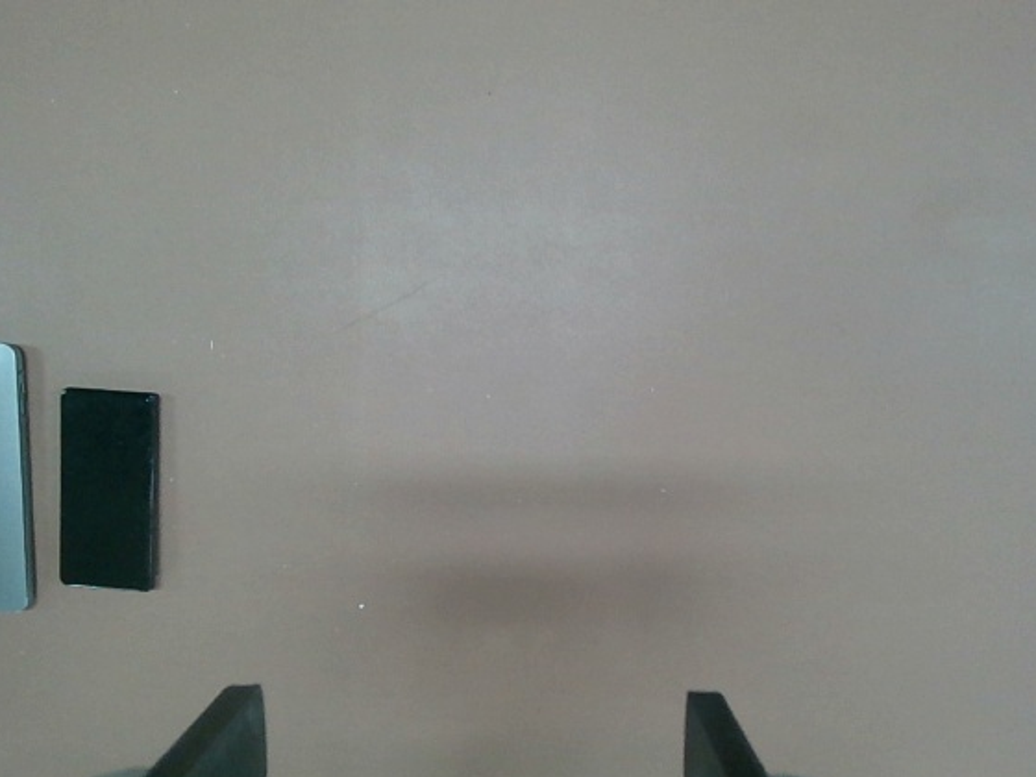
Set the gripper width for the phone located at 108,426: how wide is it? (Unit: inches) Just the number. 3.0
